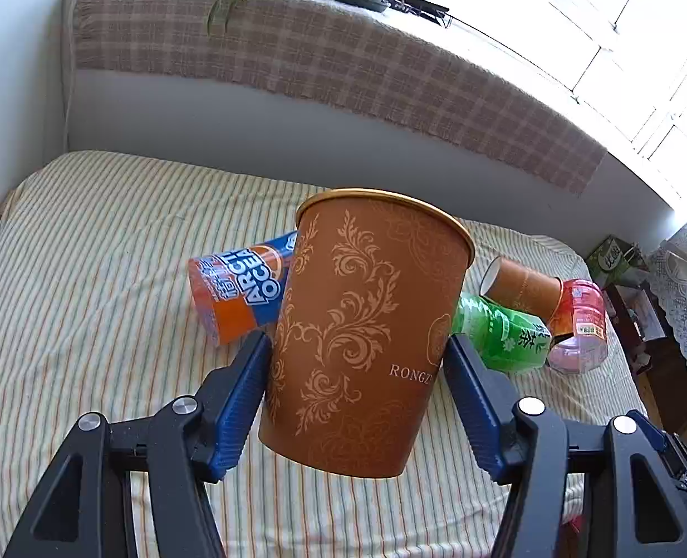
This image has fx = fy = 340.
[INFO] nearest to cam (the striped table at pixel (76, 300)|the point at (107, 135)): The striped table at pixel (76, 300).
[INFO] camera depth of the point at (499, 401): 80 mm.
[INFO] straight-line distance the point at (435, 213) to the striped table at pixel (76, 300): 267 mm.
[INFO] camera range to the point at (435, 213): 100 mm.
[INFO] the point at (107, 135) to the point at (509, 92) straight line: 588 mm.
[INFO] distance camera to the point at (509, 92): 401 mm.
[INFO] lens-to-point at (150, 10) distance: 258 mm.
